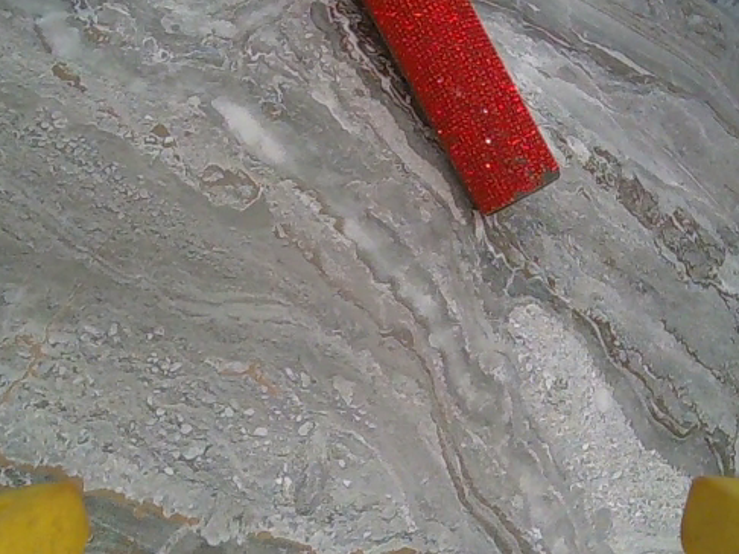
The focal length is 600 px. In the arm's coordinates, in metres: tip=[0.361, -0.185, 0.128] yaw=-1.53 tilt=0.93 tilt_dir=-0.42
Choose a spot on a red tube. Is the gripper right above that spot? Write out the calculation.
Red tube: pixel (450, 61)
Spot straight below the gripper: (195, 510)
Error right in the image ≈ 0.076 m
Error up in the image ≈ 0.174 m
Image right, in the arm's axes = (cos(yaw), sin(yaw)) = (cos(-1.53), sin(-1.53)) = (0.041, -0.999)
Image up, in the arm's axes = (-sin(yaw), cos(yaw)) = (0.999, 0.041)
Move = error right × image right + error up × image up = 0.076 × (0.041, -0.999) + 0.174 × (0.999, 0.041) = (0.177, -0.069) m
Goal = tip + move = (0.361, -0.185) + (0.177, -0.069) = (0.538, -0.254) m
Length of the move = √(0.177² + (-0.069)²) = 0.190 m
Lined up (within 0.02 m)? 0.190 ≥ 0.02, so no
